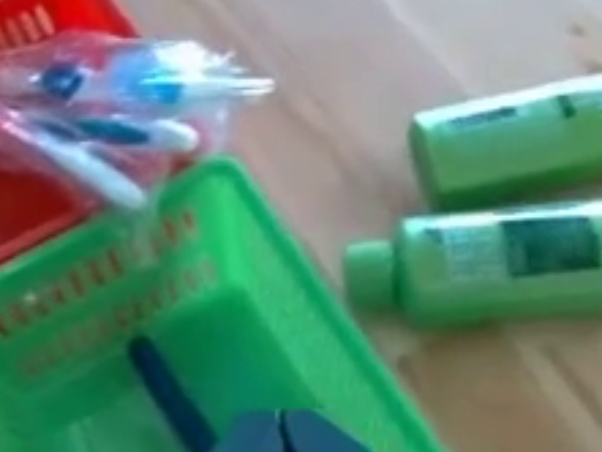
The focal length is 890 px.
Please compute the straight-line distance between the surface at (6, 401) and the surface at (453, 284). Reply in plain English.
Answer: Straight-line distance, the surface at (6, 401) to the surface at (453, 284): 15.3 centimetres.
What is the depth value of the surface at (181, 186)? Answer in a sentence.
Answer: The camera sees the surface at (181, 186) at a depth of 28.1 centimetres.
How far into the scene is the surface at (385, 9), counting from the camera? Answer in a sentence.
Answer: From the viewpoint of this photo, the surface at (385, 9) is 39.7 centimetres away.
If I'm looking through this camera, how far away is the surface at (6, 401)? Answer in a sentence.
Answer: The estimated depth of the surface at (6, 401) from the camera is 28.5 centimetres.
Can you tell how much farther the camera is from the surface at (442, 273) than from the surface at (407, 431)? Answer in a sentence.
Answer: Along the optical axis, the surface at (442, 273) lies beyond the surface at (407, 431) by 5.8 centimetres.
